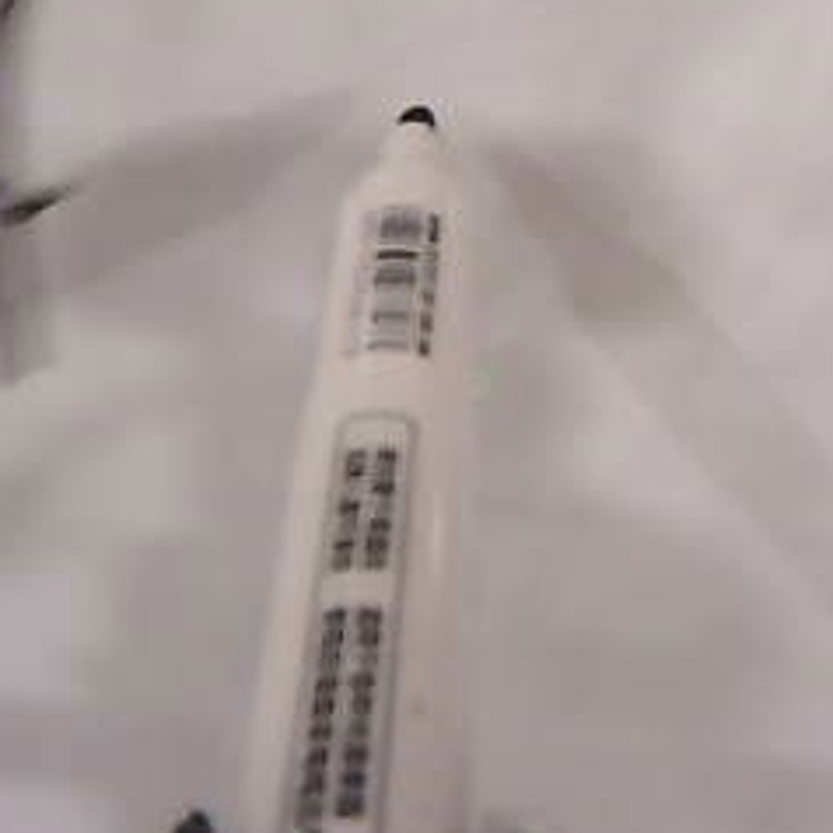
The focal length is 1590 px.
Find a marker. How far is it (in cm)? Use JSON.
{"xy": [348, 824], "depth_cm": 9.7}
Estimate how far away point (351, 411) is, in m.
0.13
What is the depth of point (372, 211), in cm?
15.9
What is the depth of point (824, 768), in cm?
24.6
